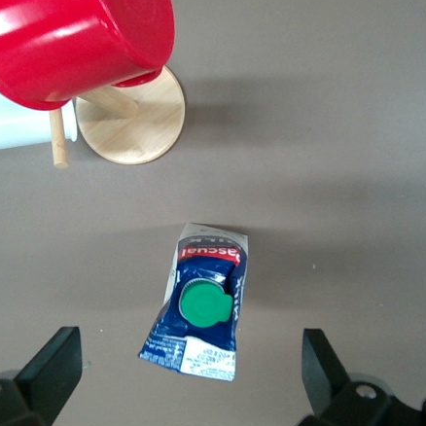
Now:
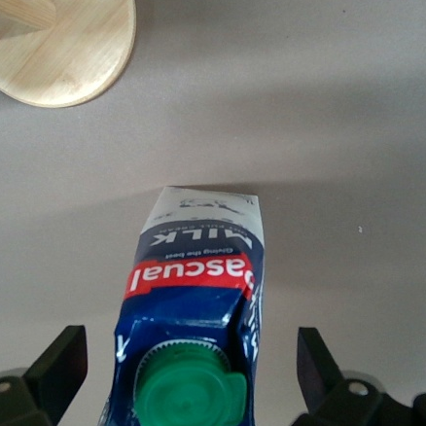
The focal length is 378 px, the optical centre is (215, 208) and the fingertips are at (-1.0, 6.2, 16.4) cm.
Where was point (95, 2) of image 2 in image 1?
[162, 107]
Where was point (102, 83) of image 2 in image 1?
[158, 153]
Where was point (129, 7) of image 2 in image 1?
[182, 112]
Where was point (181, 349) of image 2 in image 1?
[203, 281]
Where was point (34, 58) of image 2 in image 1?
[119, 134]
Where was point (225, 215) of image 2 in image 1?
[227, 236]
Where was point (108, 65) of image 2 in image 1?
[163, 143]
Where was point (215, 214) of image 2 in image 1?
[222, 235]
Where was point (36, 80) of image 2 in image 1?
[118, 146]
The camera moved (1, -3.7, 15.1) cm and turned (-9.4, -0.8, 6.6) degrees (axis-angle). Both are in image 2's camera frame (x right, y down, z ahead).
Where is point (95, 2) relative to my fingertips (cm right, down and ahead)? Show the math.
Same point in image 1: (162, 107)
Lens distortion: small
Corrected for the turn = (162, 107) rotated by (9.4, 0.8, -6.6) degrees = (149, 44)
Shift in x = 149 - 95 = 54 px
Pixels from centre = 149 - 215 = -66 px
Depth = (focal length · move right - pixels from centre · move ahead) / shift = (378 · 1 - (-66) · 15.1) / 54 = (378 - (-996.6)) / 54 = 1374.6 / 54 = 25.5 cm
Right of the camera ≈ -8.2 cm
Down from the camera ≈ -14.0 cm
From the fingertips = (right, down, depth) - fingertips = (-8.2, -14.0, 25.5) - (-1.0, 6.2, 16.4) = (-7.2, -20.2, 9.1) cm
Between the fingers? no
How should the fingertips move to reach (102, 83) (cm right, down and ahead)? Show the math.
Same point in image 1: (158, 153)
Lens distortion: small
Corrected for the turn = (158, 153) rotated by (9.4, 0.8, -6.6) degrees = (152, 95)
Shift in x = 152 - 102 = 50 px
Pixels from centre = 152 - 215 = -63 px
Depth = (focal length · move right - pixels from centre · move ahead) / shift = (378 · 1 - (-63) · 15.1) / 50 = (378 - (-951.3)) / 50 = 1329.3 / 50 = 26.6 cm
Right of the camera = (x - centre x) · depth / focal length = (102 - 215) · 26.6 / 378 = -8.0 cm
Down from the camera = (y - centre y) · depth / focal length = (83 - 208) · 26.6 / 378 = -8.8 cm
From the fingertips = (right, down, depth) - fingertips = (-8.0, -8.8, 26.6) - (-1.0, 6.2, 16.4) = (-7.0, -15.0, 10.2) cm
Between the fingers? no
